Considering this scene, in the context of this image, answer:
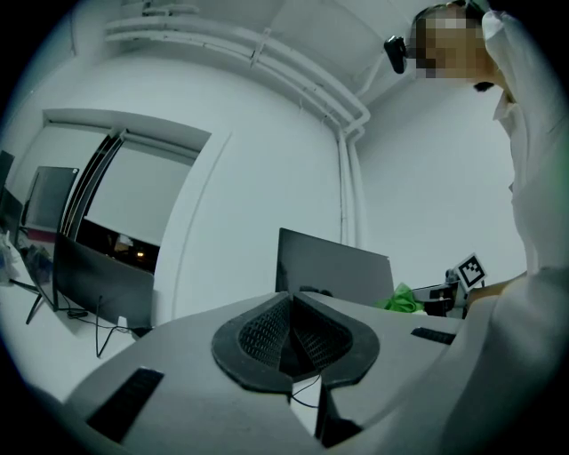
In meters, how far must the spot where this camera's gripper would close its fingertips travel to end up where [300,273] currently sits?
0.212

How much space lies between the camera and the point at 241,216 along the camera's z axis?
0.664 meters

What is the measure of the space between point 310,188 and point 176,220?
2.793ft

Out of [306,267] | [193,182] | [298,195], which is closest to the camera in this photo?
[306,267]

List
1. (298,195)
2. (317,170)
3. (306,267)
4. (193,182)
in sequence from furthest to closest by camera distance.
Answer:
(317,170), (298,195), (193,182), (306,267)

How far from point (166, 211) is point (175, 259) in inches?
13.20

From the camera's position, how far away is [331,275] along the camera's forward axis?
35.7cm

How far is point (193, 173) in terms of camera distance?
21.42 inches

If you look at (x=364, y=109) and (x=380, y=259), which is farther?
(x=364, y=109)

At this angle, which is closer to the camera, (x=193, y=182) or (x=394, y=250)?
(x=193, y=182)

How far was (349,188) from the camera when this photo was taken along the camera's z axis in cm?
110.6

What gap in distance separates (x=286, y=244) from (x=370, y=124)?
7.744ft

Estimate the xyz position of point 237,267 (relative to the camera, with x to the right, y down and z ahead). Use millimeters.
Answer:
(-245, 196, 601)

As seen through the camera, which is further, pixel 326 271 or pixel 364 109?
pixel 364 109

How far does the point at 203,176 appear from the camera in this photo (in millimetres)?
570

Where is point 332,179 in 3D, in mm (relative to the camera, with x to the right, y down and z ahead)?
(385, -435, 1156)

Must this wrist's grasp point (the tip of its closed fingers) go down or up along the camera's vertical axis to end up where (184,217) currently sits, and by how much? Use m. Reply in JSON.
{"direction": "up", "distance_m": 0.095}

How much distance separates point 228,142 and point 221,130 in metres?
0.091

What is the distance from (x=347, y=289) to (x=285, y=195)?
0.641 m

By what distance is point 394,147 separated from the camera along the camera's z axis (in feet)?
3.882

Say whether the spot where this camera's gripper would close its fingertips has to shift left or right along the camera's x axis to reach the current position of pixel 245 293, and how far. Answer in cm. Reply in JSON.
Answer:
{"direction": "left", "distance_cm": 21.7}

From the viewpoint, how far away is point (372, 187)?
1.357 meters

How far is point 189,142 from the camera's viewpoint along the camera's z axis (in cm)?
65.6

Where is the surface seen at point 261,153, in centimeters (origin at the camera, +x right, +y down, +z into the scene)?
(-18.2, -48.5, 81.2)

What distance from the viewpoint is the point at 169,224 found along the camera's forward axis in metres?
0.455

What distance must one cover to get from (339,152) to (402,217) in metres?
0.945

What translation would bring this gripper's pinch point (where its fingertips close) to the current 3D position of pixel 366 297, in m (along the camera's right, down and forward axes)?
(0.262, 0.194, 0.293)
